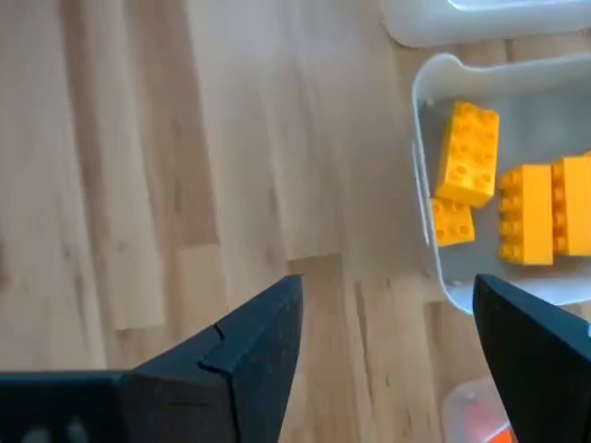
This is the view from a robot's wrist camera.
1. Rotate the picture 90 degrees clockwise: which edge, bottom or top, is the yellow brick at (452, 215) now closer to?
Options: top | bottom
bottom
2. To move the yellow brick at (452, 215) toward the middle of the image, do I slide it left or right?
Options: left | right
left
